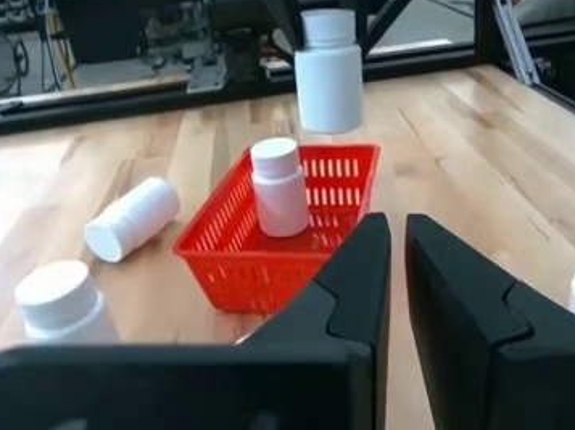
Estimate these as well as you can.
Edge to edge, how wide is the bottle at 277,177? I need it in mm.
around 37 millimetres
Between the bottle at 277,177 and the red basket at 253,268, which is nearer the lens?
the red basket
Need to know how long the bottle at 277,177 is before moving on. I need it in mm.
around 77 millimetres
